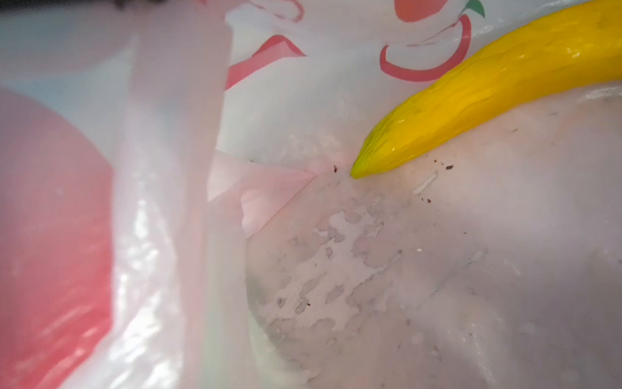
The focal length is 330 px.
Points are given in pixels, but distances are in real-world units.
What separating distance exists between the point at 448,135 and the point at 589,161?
0.218ft

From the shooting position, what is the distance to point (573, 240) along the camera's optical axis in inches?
5.89

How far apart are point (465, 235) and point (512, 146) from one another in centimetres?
5.2

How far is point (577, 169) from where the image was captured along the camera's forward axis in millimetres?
160

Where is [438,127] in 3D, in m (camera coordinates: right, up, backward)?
(0.068, 0.032, -0.178)

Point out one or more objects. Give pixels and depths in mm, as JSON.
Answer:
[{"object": "yellow banana", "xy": [550, 55], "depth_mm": 161}, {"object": "plastic bag", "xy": [550, 267], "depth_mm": 149}]

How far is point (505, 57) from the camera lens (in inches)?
6.66

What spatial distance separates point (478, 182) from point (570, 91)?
0.059m

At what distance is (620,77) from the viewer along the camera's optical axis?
6.21 inches

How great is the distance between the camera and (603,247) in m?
0.143

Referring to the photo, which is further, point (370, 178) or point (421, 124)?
point (370, 178)

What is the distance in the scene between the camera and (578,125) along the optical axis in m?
0.167

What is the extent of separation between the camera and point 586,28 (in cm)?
15.6

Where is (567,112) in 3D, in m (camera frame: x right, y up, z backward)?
(0.132, 0.038, -0.171)

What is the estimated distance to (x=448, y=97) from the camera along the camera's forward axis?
0.579 feet

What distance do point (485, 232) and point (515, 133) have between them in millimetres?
54
